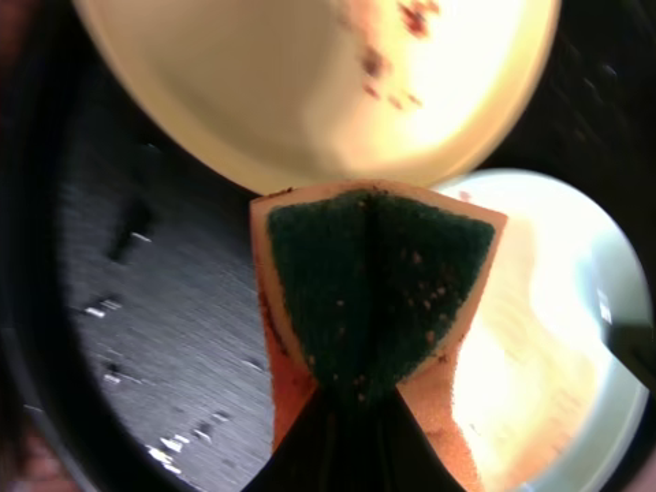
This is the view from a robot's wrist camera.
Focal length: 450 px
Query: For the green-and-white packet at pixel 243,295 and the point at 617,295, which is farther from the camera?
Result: I don't see a green-and-white packet.
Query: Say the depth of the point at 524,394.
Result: 22.7cm
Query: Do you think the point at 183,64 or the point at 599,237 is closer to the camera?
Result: the point at 183,64
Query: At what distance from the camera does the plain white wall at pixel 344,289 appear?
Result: I can't tell, because I don't see any plain white wall.
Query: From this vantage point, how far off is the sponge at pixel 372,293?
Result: 7.9cm
